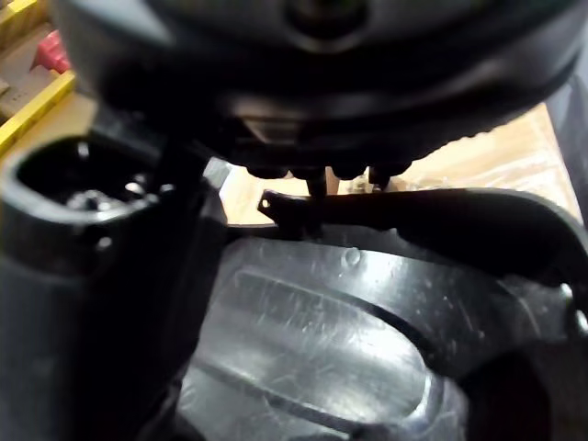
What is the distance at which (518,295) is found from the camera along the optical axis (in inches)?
4.20

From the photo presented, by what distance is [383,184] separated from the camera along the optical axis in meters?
0.15

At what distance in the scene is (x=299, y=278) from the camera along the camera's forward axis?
5.55 inches

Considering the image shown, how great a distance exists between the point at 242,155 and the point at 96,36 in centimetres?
3.4

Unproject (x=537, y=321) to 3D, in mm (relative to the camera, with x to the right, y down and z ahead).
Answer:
(86, 35, 99)

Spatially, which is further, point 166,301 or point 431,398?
point 431,398

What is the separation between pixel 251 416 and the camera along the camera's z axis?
0.376 feet

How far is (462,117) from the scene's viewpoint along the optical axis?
5.7cm

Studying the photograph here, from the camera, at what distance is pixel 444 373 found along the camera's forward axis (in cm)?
10.5

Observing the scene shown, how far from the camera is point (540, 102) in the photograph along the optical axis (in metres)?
0.06

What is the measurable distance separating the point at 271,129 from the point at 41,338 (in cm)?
5.7

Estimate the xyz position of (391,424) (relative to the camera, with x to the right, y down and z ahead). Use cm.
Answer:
(3.4, 7.5, 10.3)

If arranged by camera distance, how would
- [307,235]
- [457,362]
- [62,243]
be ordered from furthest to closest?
[307,235] → [457,362] → [62,243]

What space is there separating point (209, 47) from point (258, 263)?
4.76 inches

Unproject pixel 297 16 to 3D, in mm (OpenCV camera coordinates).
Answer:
(0, -33, 44)

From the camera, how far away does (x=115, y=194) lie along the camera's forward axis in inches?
2.06

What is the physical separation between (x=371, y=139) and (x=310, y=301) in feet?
0.29

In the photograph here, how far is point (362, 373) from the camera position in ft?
0.36

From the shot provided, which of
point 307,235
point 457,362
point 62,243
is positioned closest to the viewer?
point 62,243

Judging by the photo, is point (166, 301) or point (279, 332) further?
point (279, 332)

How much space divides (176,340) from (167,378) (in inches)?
0.46

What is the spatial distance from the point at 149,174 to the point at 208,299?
1.49 inches

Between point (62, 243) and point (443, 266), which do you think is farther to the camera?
point (443, 266)
